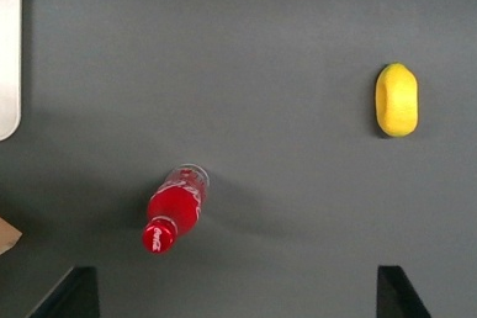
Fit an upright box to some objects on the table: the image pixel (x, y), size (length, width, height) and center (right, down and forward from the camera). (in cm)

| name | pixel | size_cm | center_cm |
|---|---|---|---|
| red bottle | [174, 208] | [4.6, 4.3, 19.0] | [-6.0, 3.9, 51.5] |
| yellow oval object | [396, 96] | [8.3, 3.9, 5.2] | [18.5, -7.0, 55.3] |

